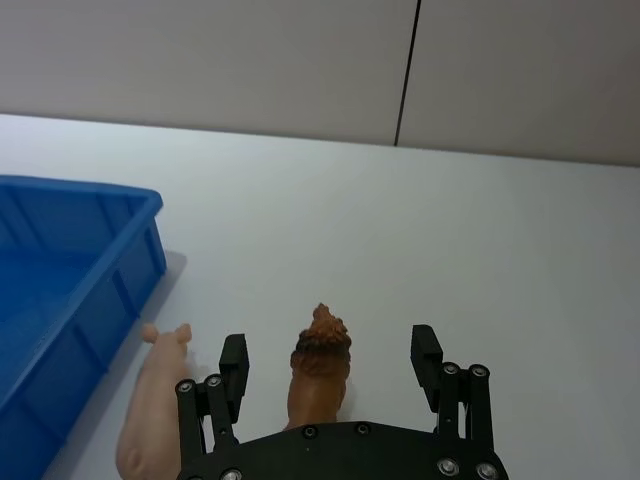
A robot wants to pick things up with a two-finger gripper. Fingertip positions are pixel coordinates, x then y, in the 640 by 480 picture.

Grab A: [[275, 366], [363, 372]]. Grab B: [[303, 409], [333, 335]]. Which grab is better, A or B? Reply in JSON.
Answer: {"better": "A", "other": "too_narrow"}

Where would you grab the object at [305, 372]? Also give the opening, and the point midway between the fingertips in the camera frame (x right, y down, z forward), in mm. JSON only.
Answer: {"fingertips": [[273, 361], [367, 369]], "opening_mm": 53, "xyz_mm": [1, 71, 223]}

